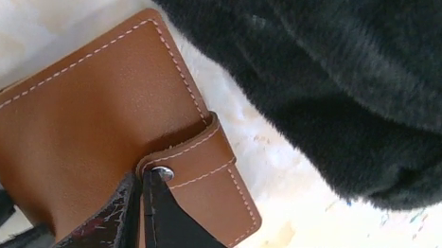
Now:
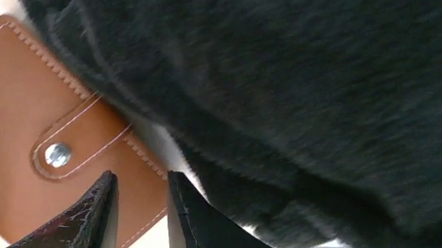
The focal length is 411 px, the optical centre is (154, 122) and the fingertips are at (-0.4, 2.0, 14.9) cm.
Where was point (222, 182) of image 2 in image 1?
[355, 143]
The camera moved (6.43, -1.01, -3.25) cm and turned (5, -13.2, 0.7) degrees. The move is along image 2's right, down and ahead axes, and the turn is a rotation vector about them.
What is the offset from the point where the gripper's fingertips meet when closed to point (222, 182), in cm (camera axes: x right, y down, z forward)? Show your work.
Same point in image 1: (355, 143)
Lens distortion: small
Without the rotation = (355, 143) rotated by (-5, 13.2, -0.7) degrees = (493, 182)
Disparity in x = 493 - 222 = 271 px
Pixels from centre = 493 - 154 = 339 px
Depth = (focal length · move right - pixels from centre · move ahead) / disparity = (411 · 6.43 - 339 · (-3.25)) / 271 = (2642.73 - (-1101.75)) / 271 = 3744.48 / 271 = 13.8 cm
Right of the camera = (x - centre x) · depth / focal length = (222 - 154) · 13.8 / 411 = 2.3 cm
Down from the camera = (y - centre y) · depth / focal length = (182 - 122) · 13.8 / 411 = 2.0 cm
Offset = (right, down, depth) - fingertips = (2.3, 2.0, 13.8) - (-0.4, 2.0, 14.9) = (2.7, 0.0, -1.1) cm
Between the fingers? maybe
